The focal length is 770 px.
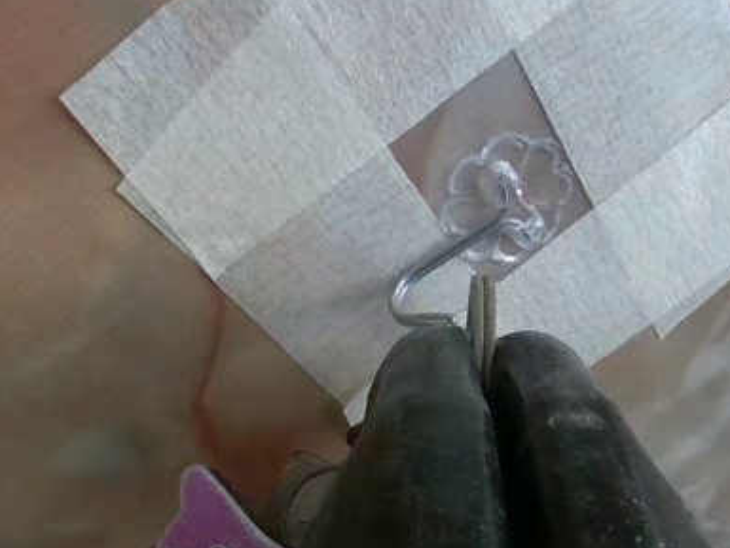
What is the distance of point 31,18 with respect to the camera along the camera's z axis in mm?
97

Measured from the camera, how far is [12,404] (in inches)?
4.66

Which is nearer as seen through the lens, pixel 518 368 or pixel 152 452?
pixel 518 368

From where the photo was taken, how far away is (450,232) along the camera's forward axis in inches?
4.92

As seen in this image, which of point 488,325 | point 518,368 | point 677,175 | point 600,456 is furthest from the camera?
point 677,175

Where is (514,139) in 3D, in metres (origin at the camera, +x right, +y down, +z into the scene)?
(0.024, -0.021, 0.121)

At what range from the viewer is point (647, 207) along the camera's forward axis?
133 mm

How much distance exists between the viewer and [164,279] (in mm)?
116

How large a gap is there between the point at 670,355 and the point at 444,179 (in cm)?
6.5

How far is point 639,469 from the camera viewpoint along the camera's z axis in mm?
65

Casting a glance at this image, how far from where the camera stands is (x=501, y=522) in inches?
2.40

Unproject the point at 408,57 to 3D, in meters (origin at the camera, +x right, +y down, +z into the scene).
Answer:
(0.006, -0.031, 0.111)

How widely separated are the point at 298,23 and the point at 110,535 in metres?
0.092

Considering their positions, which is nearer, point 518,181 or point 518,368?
point 518,368

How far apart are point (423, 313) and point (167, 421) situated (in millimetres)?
46

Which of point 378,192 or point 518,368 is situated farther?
point 378,192

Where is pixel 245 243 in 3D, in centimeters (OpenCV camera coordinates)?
(-1.8, -0.4, 11.7)

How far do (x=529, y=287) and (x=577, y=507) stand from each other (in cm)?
7.7

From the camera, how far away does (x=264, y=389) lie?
5.07 inches

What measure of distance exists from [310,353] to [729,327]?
8.6 cm

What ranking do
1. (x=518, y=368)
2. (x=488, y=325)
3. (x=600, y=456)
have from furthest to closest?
(x=488, y=325), (x=518, y=368), (x=600, y=456)

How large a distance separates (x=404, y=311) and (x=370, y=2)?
0.164 feet

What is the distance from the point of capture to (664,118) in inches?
4.96
